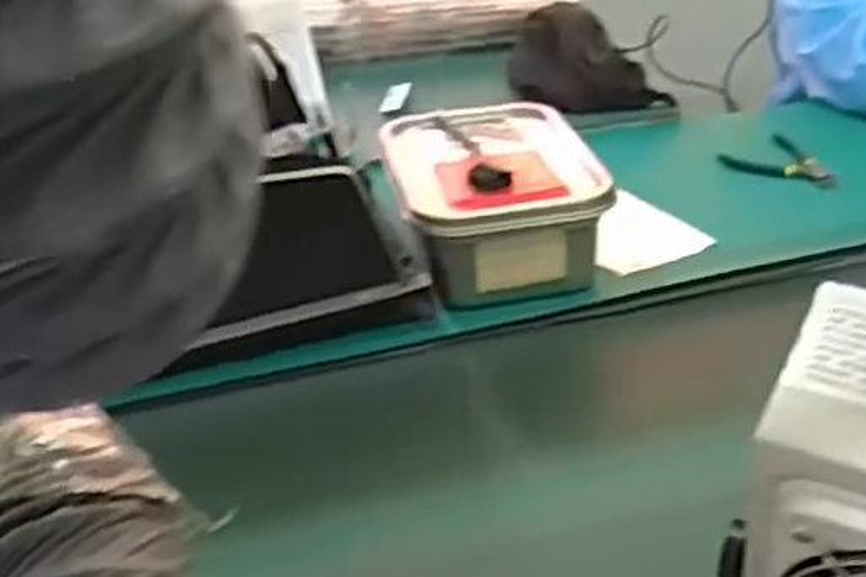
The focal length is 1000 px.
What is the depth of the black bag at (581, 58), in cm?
119.7
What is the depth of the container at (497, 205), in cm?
88.1
